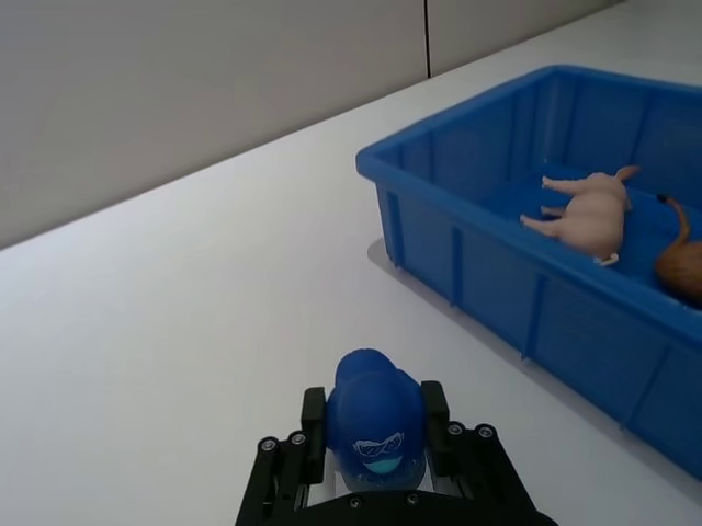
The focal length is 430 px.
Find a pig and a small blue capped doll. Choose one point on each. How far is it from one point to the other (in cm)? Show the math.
Pig: at (586, 209), depth ~ 22.6 cm
Small blue capped doll: at (375, 427), depth ~ 14.3 cm
Offset across the image ~ 14.1 cm
Depth offset = 22.6 - 14.3 = 8.3 cm
Total distance = sqrt(offset across the image**2 + depth offset**2) = sqrt(14.1**2 + 8.3**2) = 16.4 cm
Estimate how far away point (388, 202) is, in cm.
22.5
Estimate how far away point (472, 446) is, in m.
0.140
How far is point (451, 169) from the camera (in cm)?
26.5
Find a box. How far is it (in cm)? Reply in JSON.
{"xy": [461, 218], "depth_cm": 17.3}
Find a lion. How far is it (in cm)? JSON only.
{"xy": [682, 267], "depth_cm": 20.1}
